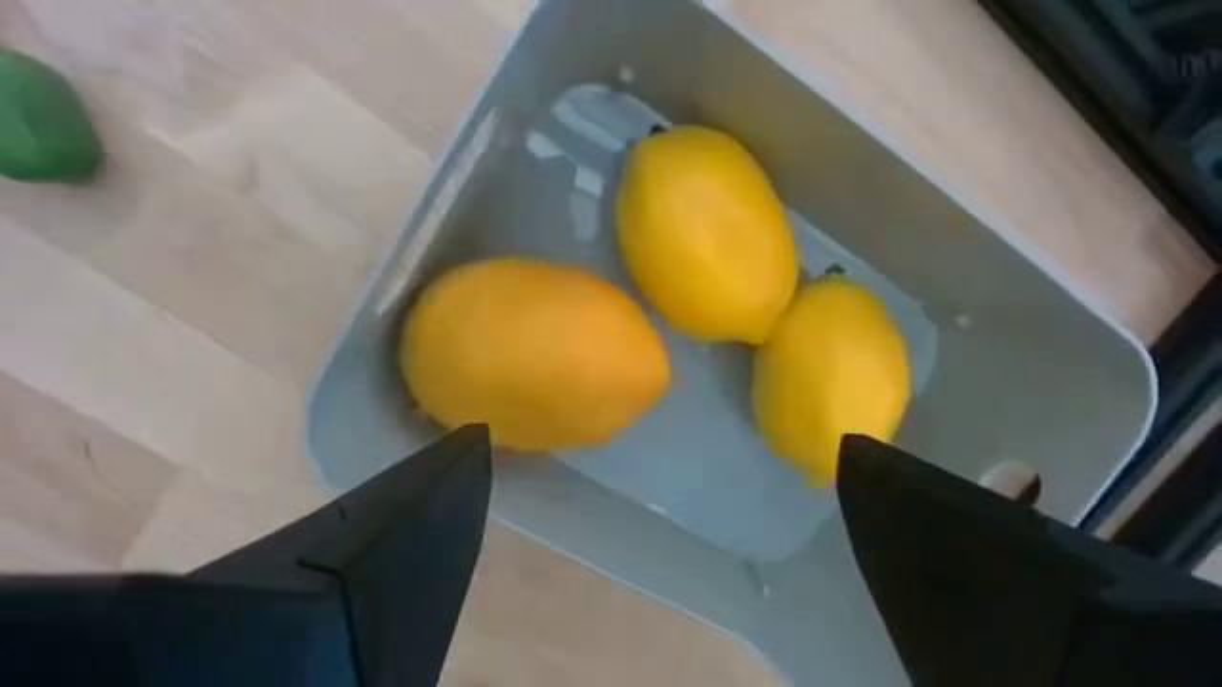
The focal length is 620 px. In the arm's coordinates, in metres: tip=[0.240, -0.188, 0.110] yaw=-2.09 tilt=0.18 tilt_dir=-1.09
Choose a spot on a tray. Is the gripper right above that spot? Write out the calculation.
Tray: pixel (1033, 363)
Spot straight below the gripper: (627, 361)
Gap right in the picture ~ 0.135 m
Gap up in the picture ~ -0.007 m
Picture right, in the arm's axes = (cos(yaw), sin(yaw)) = (cos(-2.09), sin(-2.09)) = (-0.496, -0.868)
Picture up, in the arm's axes = (-sin(yaw), cos(yaw)) = (0.868, -0.496)
Move = gap right * picture right + gap up * picture up = 0.135 * (-0.496, -0.868) + (-0.007) * (0.868, -0.496) = (-0.073, -0.114) m
Goal = tip + move = (0.240, -0.188) + (-0.073, -0.114) = (0.167, -0.302) m
Length of the move = sqrt((-0.073)**2 + (-0.114)**2) = 0.135 m
Lined up (within 0.02 m)? 0.135 >= 0.02, so no
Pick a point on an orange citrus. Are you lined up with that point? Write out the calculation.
Orange citrus: pixel (535, 353)
Spot straight below the gripper: (627, 361)
Gap right in the picture ~ -0.026 m
Gap up in the picture ~ 0.003 m
Picture right, in the arm's axes = (cos(yaw), sin(yaw)) = (cos(-2.09), sin(-2.09)) = (-0.496, -0.868)
Picture up, in the arm's axes = (-sin(yaw), cos(yaw)) = (0.868, -0.496)
Move = gap right * picture right + gap up * picture up = -0.026 * (-0.496, -0.868) + 0.003 * (0.868, -0.496) = (0.015, 0.021) m
Goal = tip + move = (0.240, -0.188) + (0.015, 0.021) = (0.255, -0.167) m
Length of the move = sqrt(0.015**2 + 0.021**2) = 0.026 m
Lined up (within 0.02 m)? 0.026 >= 0.02, so no
